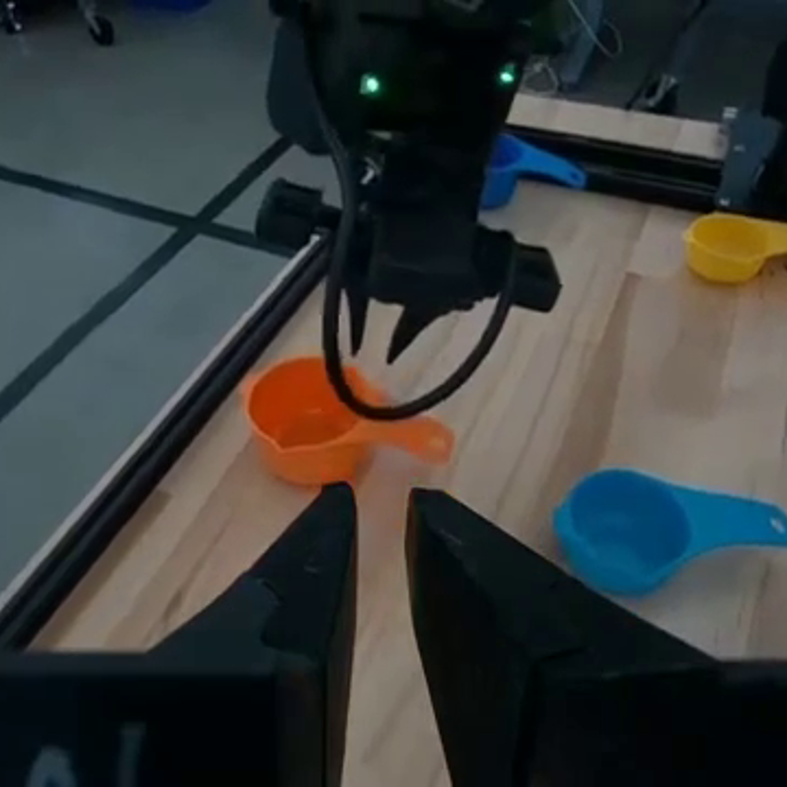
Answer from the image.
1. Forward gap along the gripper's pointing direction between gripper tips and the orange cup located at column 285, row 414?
37.9 cm more.
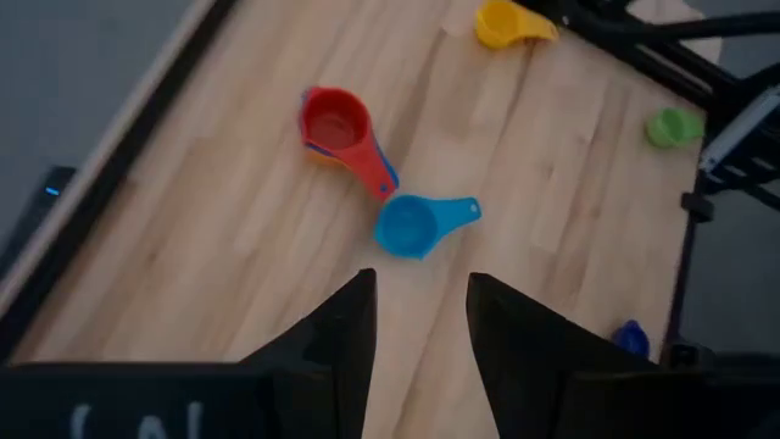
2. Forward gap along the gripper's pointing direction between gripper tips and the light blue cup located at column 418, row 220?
35.1 cm more.
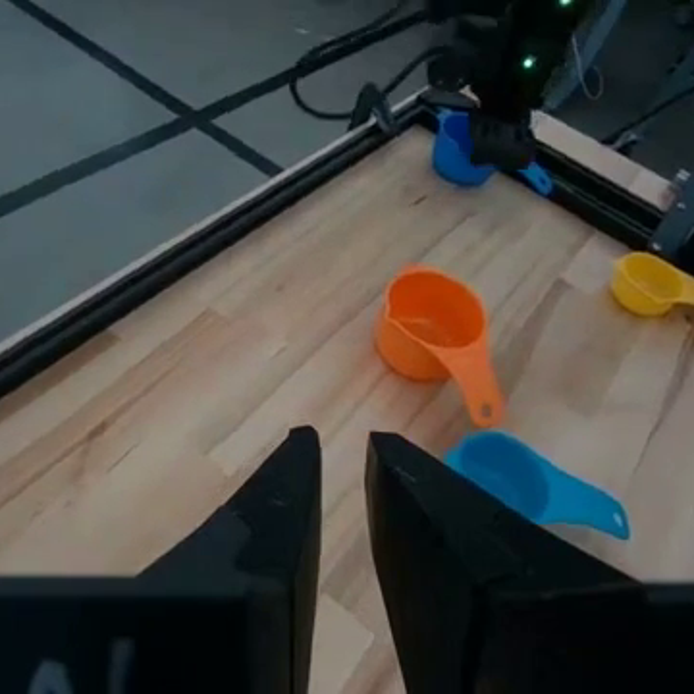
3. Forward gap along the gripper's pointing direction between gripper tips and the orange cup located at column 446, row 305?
40.6 cm more.
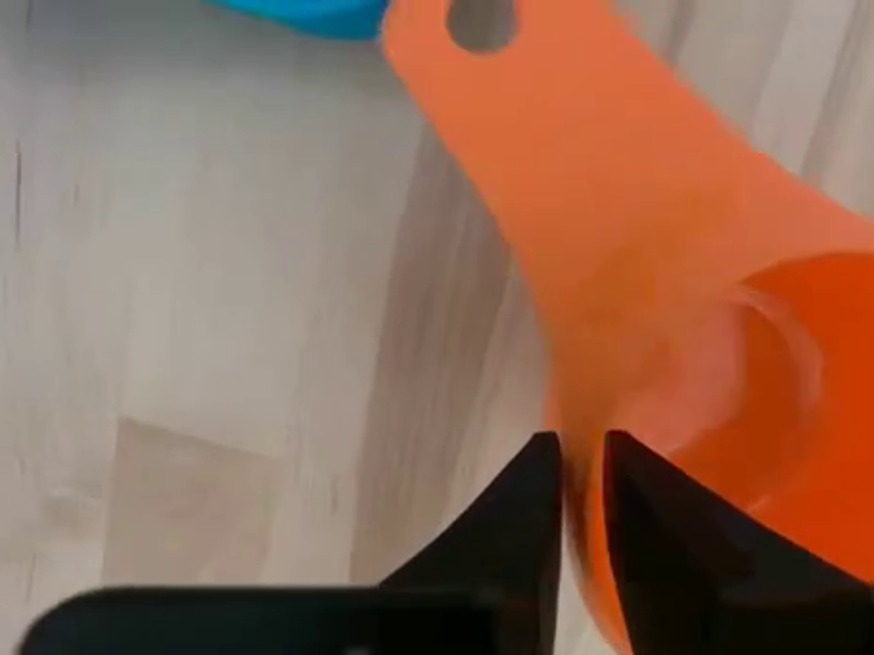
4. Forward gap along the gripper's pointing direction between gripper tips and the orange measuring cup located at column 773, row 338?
4.0 cm more.
